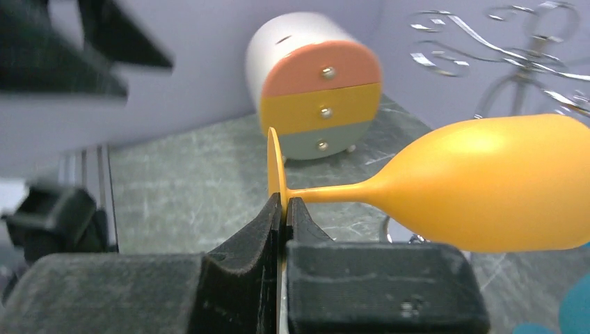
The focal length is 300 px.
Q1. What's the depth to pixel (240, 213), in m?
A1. 0.540 m, roughly.

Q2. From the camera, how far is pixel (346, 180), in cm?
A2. I'd estimate 60.6 cm.

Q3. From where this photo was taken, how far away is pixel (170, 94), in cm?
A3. Roughly 66.1 cm.

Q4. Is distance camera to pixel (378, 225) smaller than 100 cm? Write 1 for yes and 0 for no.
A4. 1

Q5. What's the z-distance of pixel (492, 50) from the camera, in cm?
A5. I'd estimate 56.5 cm.

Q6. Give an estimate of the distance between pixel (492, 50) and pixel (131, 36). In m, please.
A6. Best guess: 0.603 m.

